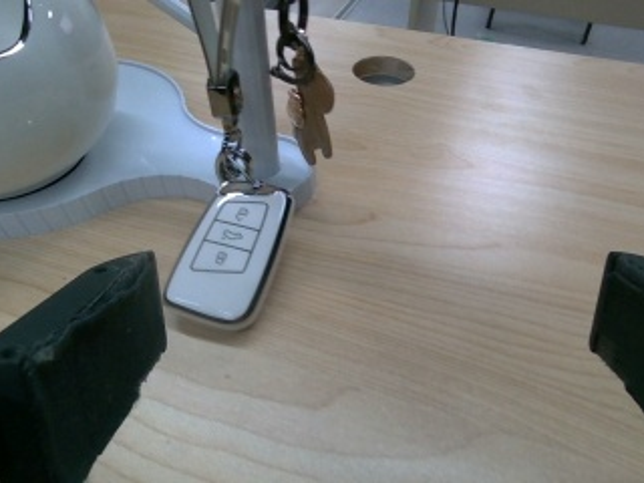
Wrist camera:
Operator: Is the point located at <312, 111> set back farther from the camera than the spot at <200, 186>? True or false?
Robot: False
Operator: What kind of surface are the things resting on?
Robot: a light wood-grain tabletop
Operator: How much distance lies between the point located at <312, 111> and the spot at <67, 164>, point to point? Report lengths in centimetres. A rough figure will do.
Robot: About 12 centimeters apart.
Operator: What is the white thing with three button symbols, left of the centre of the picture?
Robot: a car key fob
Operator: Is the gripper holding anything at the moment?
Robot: no, nothing
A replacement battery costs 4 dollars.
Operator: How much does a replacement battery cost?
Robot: 4 dollars
